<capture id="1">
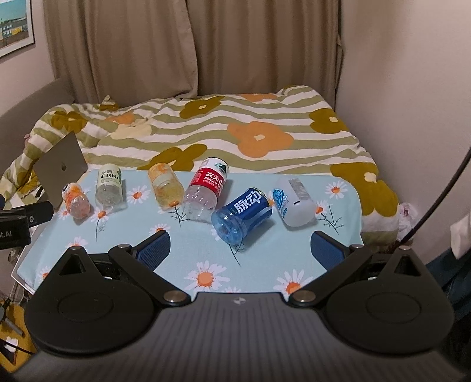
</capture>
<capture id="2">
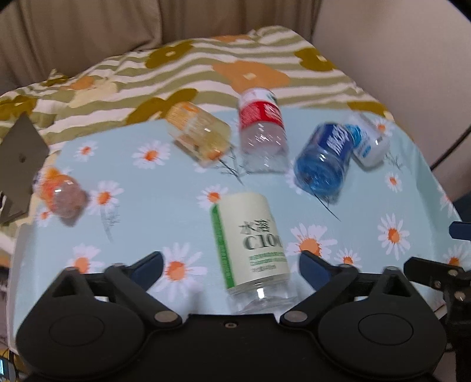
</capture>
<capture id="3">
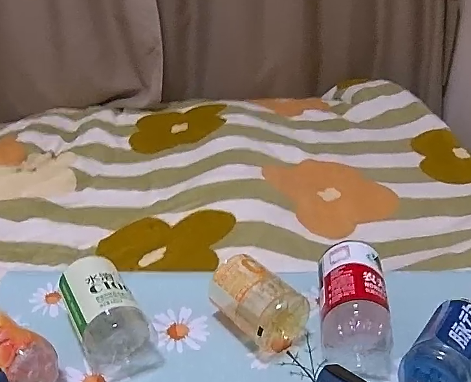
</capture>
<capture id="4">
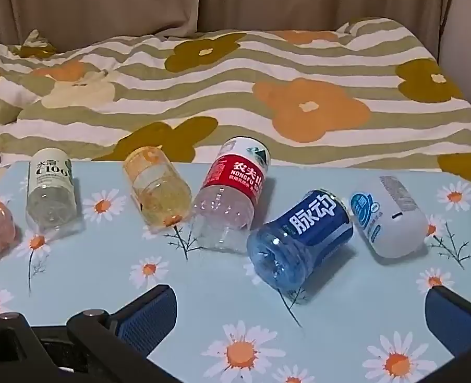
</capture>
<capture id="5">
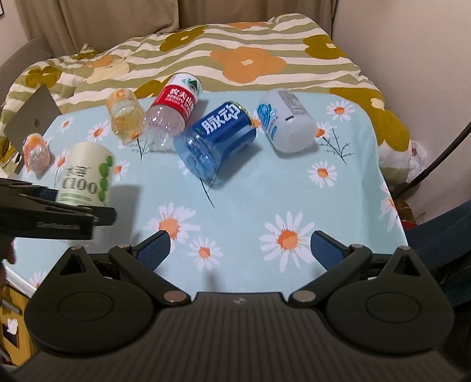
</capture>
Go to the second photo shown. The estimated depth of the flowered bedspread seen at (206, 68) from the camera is 28 in.
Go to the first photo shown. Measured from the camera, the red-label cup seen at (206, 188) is 15 in away.
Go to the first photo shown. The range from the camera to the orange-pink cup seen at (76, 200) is 15 in.
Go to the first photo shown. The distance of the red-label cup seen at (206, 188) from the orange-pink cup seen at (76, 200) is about 11 in.
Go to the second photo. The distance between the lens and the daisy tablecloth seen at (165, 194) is 11 in.
